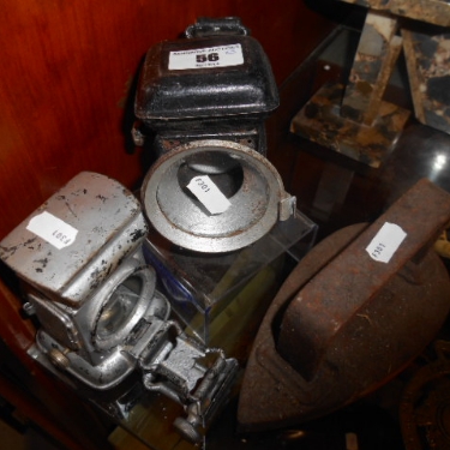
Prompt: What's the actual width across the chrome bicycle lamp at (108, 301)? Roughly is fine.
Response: 7 centimeters

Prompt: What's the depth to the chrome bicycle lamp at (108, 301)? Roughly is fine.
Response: 33 centimeters

